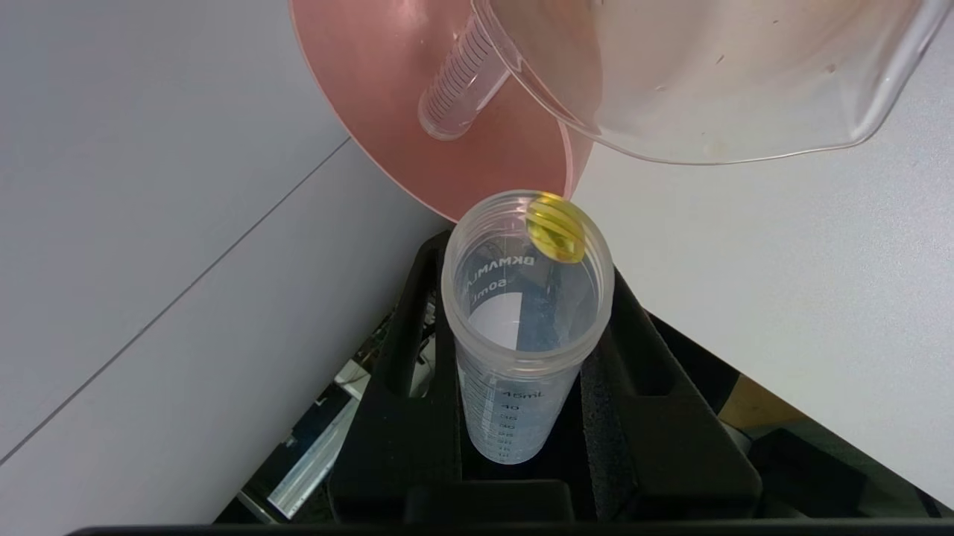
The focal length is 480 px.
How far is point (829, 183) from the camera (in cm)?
20.5
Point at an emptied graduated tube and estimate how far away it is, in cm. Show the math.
Pixel: (472, 75)
Endpoints: (440, 68), (489, 99)
Apparent span = sqrt((489 - 440)^2 + (99 - 68)^2) = 58 px
Physical span ≈ 2.7 cm
Distance from the camera = focal length * physical span / apparent span = 480 * 2.7 / 58 = 22.3 cm
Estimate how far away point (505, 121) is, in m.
0.266
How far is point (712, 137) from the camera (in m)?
0.101
